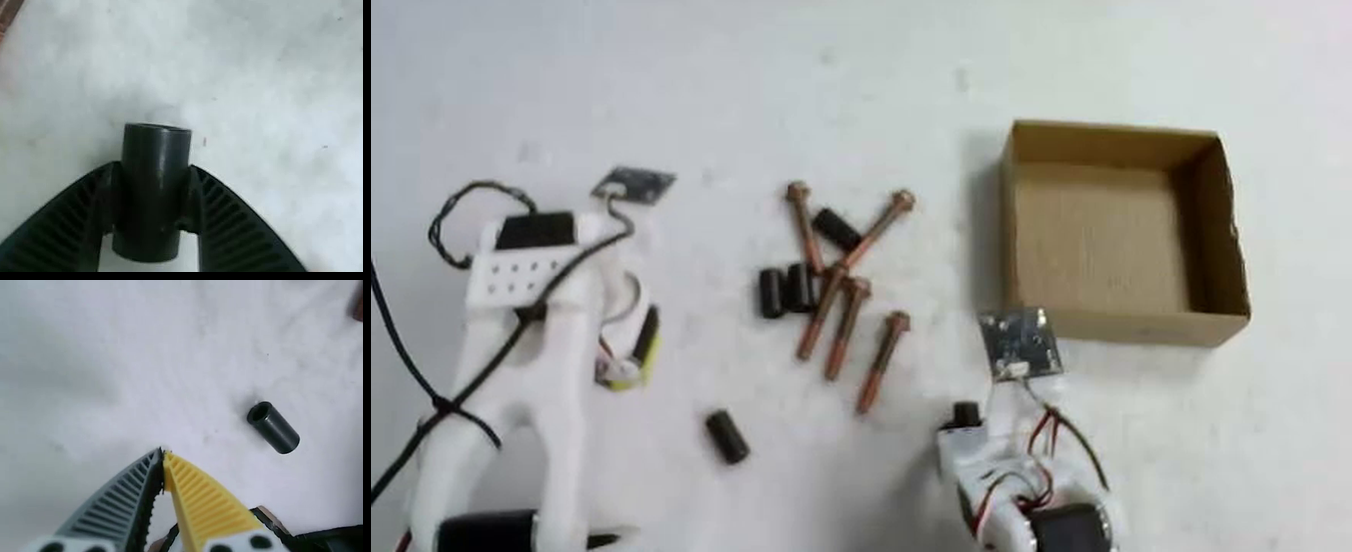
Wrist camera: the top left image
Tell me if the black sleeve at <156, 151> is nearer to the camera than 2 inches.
Nope
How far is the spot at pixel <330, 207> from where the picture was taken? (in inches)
Approximately 5.0 inches.
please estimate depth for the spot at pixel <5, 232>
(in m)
Maybe 0.130 meters.
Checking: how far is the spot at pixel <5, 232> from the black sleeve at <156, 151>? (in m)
Close to 0.053 meters.
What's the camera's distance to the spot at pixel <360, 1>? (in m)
I'd say 0.129 meters.
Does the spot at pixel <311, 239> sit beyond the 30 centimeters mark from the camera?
Nope
